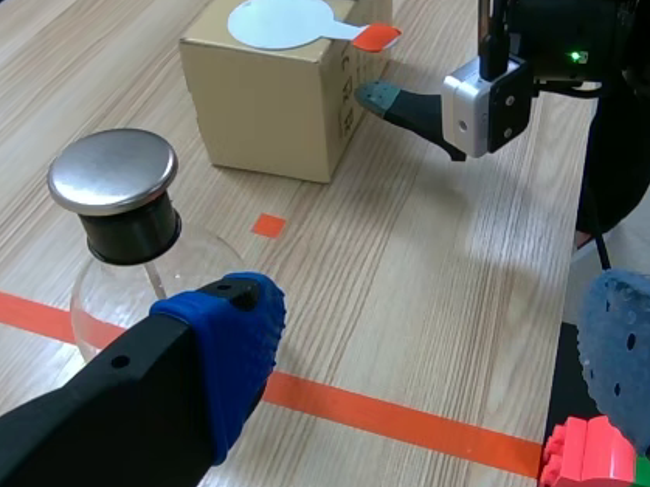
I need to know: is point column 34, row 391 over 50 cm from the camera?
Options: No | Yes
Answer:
No
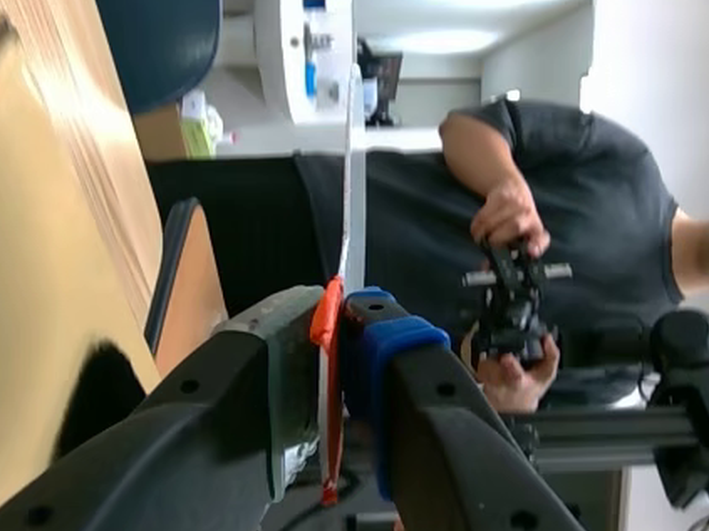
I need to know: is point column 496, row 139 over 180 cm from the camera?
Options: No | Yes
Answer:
No
